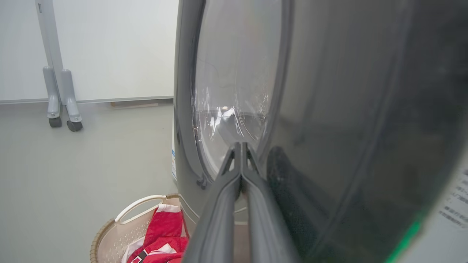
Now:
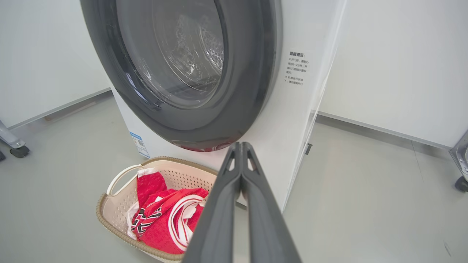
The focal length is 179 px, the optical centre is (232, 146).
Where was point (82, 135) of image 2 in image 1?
[132, 132]
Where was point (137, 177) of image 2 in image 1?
[155, 211]
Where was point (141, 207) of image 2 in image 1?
[144, 248]
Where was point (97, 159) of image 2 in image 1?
[132, 161]
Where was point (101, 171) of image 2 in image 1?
[129, 177]
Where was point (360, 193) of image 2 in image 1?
out of view
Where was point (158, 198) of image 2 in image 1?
[166, 246]
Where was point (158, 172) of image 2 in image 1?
[179, 213]
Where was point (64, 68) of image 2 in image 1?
[145, 68]
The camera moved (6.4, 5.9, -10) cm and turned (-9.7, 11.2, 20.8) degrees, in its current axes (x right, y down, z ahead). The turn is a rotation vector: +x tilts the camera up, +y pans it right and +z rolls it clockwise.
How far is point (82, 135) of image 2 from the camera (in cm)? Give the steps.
Same point in image 1: (132, 132)
Lens distortion: small
With the camera's turn undone = (132, 132) rotated by (9.7, -11.2, -20.8) degrees = (75, 147)
Shift in y = 147 - 135 = 12 px
Pixels from centre = 147 - 146 = 1 px
Depth = (focal length * move down - pixels from centre * move ahead) / shift = (179 * 5.9 - 1 * (-10)) / 12 = (1056.1 - (-10)) / 12 = 1066.1 / 12 = 88.8 cm
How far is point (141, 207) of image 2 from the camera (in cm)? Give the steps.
Same point in image 1: (144, 248)
Lens distortion: small
With the camera's turn undone = (144, 248) rotated by (9.7, -11.2, -20.8) degrees = (146, 249)
Shift in y = 249 - 207 = 42 px
Pixels from centre = 249 - 146 = 103 px
Depth = (focal length * move down - pixels from centre * move ahead) / shift = (179 * 5.9 - 103 * (-10)) / 42 = (1056.1 - (-1030)) / 42 = 2086.1 / 42 = 49.7 cm
